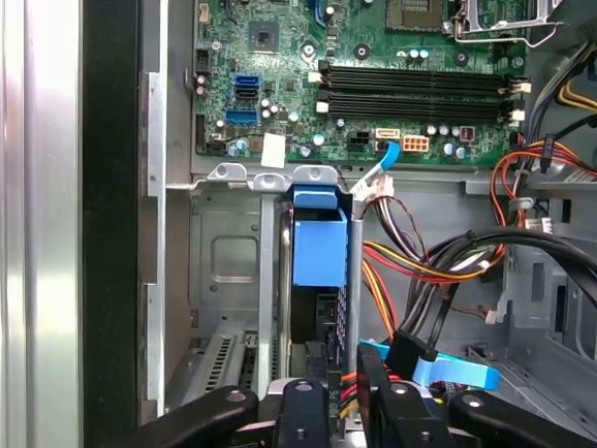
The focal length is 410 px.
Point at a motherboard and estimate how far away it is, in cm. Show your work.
Position in the image: (328, 51)
Endpoints: (195, 51), (524, 60)
Span in pixels = sqrt((524 - 195)^2 + (60 - 51)^2) = 329 px
True span ≈ 24.7 cm
Depth = focal length * true span / span in pixels = 410 * 24.7 / 329 = 30.8 cm
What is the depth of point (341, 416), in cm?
16.7
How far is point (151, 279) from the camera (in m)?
0.152
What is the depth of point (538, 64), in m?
0.324
